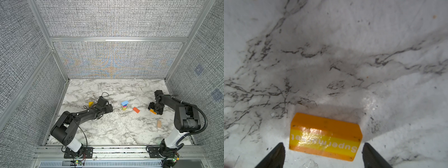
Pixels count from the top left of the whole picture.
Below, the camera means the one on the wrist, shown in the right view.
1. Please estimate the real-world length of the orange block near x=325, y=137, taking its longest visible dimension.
About 5.7cm.
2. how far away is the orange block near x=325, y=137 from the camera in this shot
About 8.3cm.
